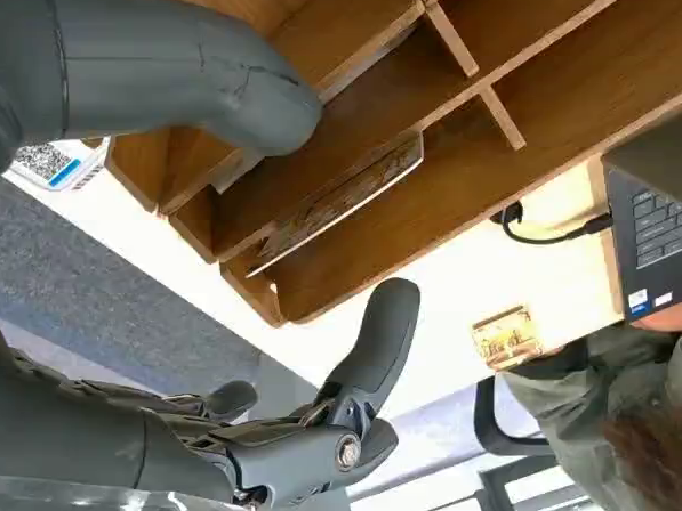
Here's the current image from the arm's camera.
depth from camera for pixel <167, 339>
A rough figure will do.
The camera is 158 centimeters from pixel <167, 339>.
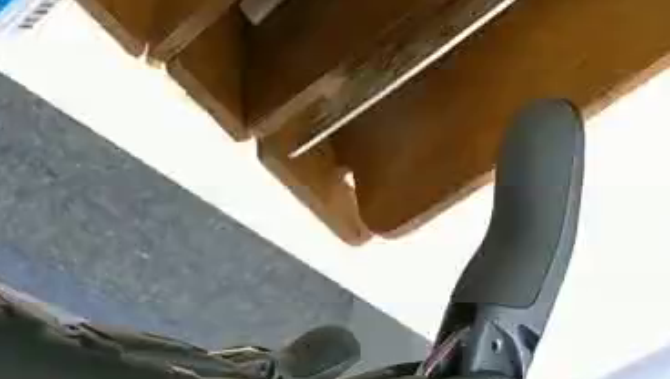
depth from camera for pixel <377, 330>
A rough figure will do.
The camera is 129 centimeters from pixel <377, 330>.
